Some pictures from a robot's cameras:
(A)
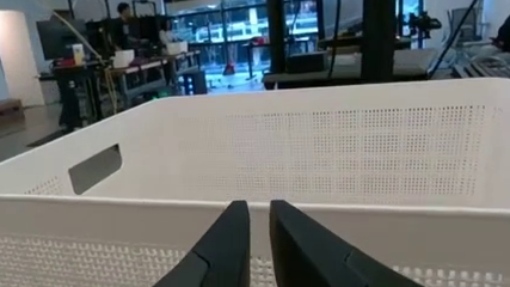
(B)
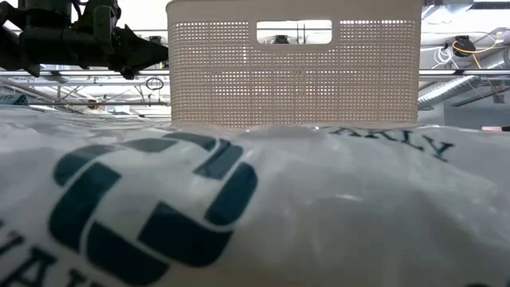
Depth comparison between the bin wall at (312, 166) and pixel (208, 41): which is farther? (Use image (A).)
pixel (208, 41)
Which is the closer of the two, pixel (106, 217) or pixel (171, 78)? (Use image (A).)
pixel (106, 217)
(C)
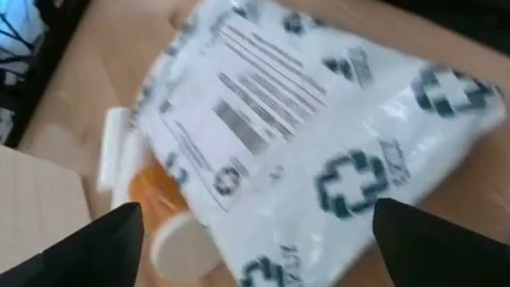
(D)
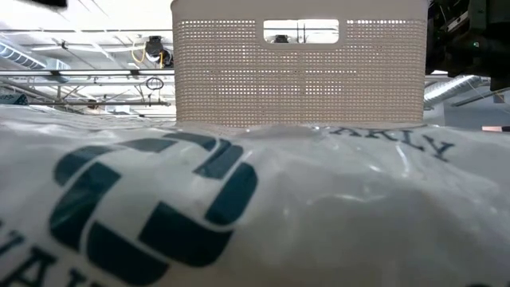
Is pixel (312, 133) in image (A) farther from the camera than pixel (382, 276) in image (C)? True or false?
true
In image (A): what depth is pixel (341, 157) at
42.9 cm
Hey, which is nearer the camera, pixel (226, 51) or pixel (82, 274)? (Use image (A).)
pixel (82, 274)
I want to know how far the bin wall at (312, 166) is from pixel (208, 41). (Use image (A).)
504.7 cm
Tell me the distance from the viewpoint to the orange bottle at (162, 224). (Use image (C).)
19.5 cm
